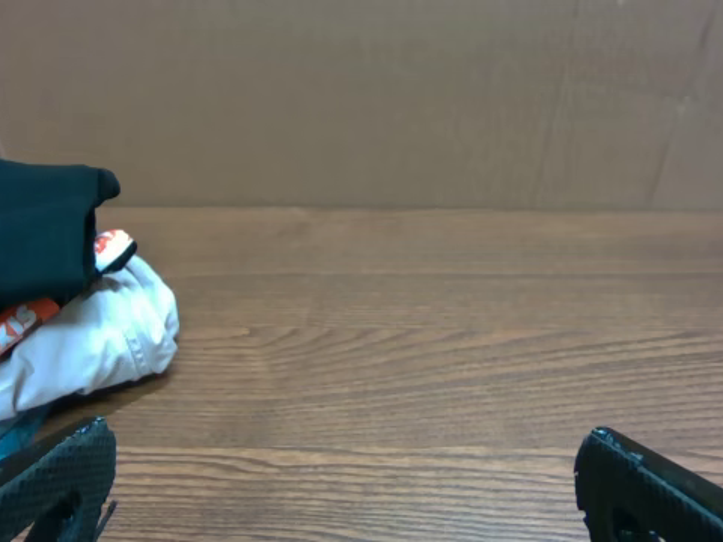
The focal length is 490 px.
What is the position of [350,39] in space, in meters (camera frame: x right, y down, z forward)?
(-0.012, -0.248, 0.524)

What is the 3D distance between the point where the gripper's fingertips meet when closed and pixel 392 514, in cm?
19.2

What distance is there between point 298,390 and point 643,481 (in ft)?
0.93

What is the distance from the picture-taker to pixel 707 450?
0.30m

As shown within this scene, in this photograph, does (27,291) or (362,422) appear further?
(362,422)

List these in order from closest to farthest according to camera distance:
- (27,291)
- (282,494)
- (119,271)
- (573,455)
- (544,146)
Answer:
(27,291), (282,494), (573,455), (119,271), (544,146)

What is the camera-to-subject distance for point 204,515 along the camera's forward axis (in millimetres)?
257

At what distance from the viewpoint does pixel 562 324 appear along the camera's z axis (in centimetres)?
41.3

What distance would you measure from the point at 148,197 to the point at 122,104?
11.7 cm

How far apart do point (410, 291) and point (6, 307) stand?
0.31 meters

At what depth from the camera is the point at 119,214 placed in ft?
1.95

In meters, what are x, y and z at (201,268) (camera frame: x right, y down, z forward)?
(-0.160, -0.002, 0.484)

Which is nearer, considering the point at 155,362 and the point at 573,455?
the point at 573,455

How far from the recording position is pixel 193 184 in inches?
24.00

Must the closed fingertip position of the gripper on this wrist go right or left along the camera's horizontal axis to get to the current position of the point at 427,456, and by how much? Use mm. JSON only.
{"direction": "right", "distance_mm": 42}

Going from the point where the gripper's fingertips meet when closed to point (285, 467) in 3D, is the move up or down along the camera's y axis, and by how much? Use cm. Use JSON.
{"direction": "down", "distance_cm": 8.1}

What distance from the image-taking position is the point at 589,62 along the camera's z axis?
536 millimetres

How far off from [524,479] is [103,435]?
0.25 m

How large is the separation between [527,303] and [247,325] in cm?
24.6

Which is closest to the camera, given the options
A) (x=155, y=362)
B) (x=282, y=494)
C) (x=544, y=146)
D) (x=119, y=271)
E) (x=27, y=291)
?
(x=27, y=291)

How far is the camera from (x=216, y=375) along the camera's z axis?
35.0 centimetres

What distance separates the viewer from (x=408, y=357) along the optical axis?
1.222ft

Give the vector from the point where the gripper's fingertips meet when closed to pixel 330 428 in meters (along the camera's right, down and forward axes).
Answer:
(-0.017, 0.066, 0.215)

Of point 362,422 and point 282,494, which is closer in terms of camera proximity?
point 282,494

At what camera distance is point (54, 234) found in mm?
245

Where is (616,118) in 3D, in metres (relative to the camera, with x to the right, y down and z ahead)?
(0.294, -0.176, 0.567)

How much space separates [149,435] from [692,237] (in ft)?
1.93
